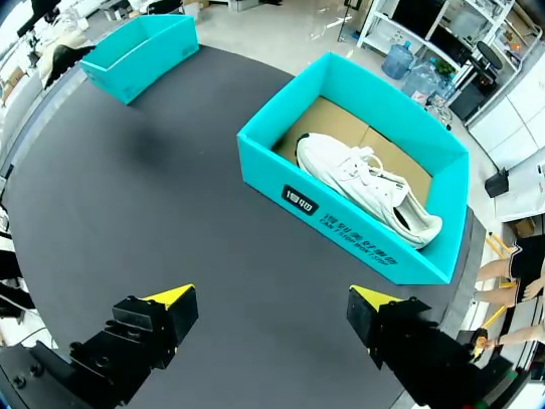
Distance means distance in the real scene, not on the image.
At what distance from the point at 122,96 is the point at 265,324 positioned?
64.4cm

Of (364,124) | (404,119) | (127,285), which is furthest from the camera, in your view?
(364,124)

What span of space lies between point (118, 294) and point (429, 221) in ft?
1.911

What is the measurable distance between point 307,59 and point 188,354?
7.276 feet

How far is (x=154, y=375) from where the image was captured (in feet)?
0.845

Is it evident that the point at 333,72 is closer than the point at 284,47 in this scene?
Yes

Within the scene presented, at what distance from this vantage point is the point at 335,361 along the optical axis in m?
0.295

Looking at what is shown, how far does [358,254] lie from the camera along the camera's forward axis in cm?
33.8

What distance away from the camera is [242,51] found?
66.04 inches

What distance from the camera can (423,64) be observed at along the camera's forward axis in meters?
1.248

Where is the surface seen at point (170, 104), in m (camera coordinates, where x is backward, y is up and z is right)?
(-0.445, 0.255, -0.256)

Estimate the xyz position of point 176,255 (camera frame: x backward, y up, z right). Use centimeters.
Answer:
(-33.9, -9.0, -17.0)

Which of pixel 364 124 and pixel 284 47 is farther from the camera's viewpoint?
pixel 284 47

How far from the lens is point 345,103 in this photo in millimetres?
437

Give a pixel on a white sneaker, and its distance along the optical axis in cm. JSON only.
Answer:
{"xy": [365, 187], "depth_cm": 29.3}

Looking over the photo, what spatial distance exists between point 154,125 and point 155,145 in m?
0.064

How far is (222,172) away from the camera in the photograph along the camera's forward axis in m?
0.393

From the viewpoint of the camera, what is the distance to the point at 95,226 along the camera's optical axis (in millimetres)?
340
